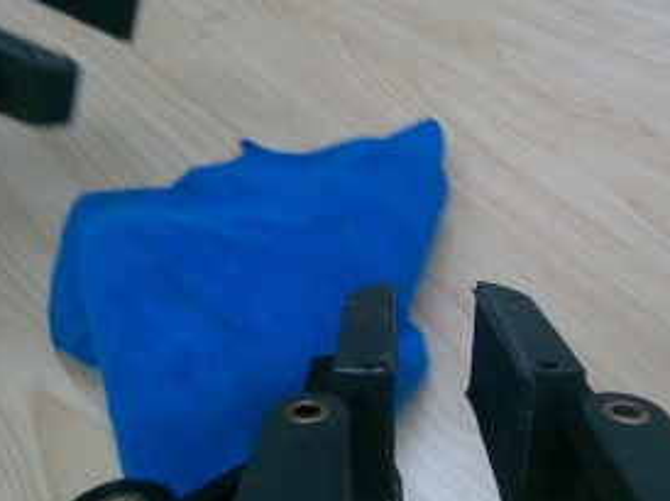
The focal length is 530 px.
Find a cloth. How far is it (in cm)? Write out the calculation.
Location: (248, 282)
Endpoints: (83, 361), (429, 246)
Apparent size = √((429 − 83)² + (361 − 246)²) = 365 px
True size ≈ 13.0 cm
Distance = focal length × true size ÷ apparent size = 530 × 13.0 ÷ 365 = 18.9 cm
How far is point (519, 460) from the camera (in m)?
0.076
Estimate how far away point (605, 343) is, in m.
0.190
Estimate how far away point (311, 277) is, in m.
0.186
